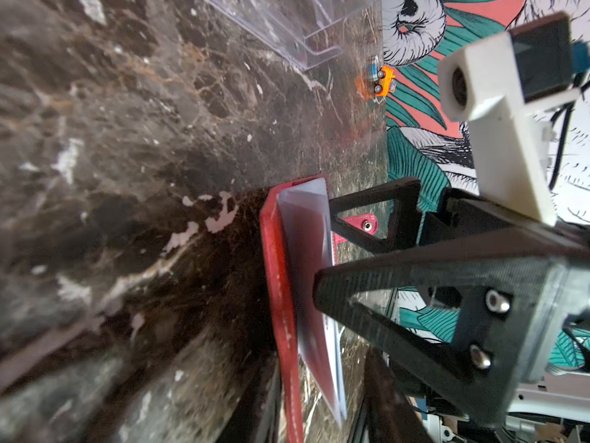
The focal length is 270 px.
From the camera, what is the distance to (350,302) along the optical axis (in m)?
0.104

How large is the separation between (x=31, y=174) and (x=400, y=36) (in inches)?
29.85

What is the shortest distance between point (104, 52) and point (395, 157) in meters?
0.676

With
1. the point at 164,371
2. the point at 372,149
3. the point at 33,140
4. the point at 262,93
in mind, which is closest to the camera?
the point at 33,140

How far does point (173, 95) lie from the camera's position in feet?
0.330

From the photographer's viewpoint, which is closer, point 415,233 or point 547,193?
point 547,193

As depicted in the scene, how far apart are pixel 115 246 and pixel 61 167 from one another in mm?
23

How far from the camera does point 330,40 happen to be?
25.4 cm

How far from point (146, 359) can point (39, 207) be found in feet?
0.169

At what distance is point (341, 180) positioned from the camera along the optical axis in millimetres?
278

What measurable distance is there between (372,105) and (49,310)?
465 millimetres

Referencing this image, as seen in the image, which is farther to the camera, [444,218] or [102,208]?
[444,218]

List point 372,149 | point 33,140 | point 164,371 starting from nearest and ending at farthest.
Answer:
point 33,140
point 164,371
point 372,149

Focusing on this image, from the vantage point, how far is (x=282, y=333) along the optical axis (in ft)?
0.355

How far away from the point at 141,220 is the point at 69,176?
0.070ft

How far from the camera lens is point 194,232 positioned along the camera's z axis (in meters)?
0.108

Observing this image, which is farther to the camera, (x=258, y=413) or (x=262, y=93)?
(x=262, y=93)

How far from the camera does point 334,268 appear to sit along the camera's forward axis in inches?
4.10

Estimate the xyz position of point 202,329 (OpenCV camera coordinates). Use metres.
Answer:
(-0.035, 0.039, 0.111)

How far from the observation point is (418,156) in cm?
64.1

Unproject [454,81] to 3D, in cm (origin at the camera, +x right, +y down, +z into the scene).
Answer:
(8.2, -6.7, 12.6)

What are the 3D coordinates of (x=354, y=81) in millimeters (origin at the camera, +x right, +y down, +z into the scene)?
(78, -169, 332)

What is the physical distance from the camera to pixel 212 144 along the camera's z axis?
0.116 metres
